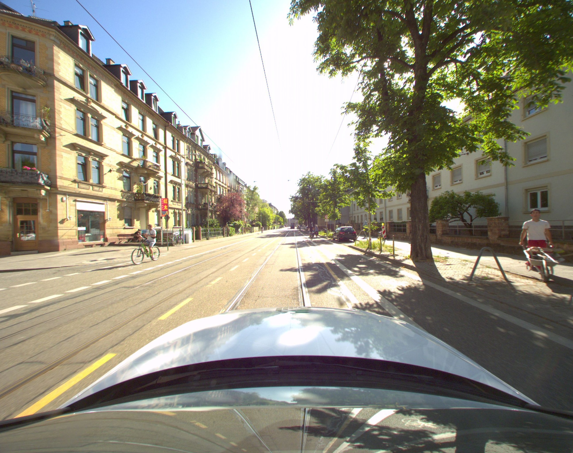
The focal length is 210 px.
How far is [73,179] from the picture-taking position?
16438 millimetres

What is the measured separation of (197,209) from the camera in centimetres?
3731

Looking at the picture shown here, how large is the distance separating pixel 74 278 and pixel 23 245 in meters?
14.0

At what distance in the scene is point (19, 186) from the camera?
14101 mm

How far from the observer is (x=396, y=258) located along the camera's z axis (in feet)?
28.3

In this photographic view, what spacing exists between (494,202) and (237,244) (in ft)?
66.9

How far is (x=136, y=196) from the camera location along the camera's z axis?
2305cm

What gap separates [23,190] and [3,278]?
470 inches

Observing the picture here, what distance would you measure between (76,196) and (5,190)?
332cm

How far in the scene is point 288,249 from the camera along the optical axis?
540 inches

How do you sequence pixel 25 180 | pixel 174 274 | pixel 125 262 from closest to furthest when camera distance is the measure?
pixel 174 274, pixel 125 262, pixel 25 180

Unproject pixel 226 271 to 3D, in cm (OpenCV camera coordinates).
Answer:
(-217, 152, 720)

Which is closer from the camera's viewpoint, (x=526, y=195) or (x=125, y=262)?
(x=125, y=262)

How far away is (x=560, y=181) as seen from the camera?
12.1 meters

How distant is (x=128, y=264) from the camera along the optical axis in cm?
927

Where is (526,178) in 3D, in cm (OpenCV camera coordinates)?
(1527, -298, 1388)

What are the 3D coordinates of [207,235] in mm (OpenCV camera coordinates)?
(-10374, 1329, 26945)

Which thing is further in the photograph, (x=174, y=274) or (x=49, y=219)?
(x=49, y=219)

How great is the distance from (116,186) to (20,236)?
7.59 meters

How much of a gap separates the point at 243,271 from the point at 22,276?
7573mm

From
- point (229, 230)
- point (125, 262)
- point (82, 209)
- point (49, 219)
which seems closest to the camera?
point (125, 262)

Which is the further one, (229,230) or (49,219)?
(229,230)

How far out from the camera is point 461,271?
6419 mm
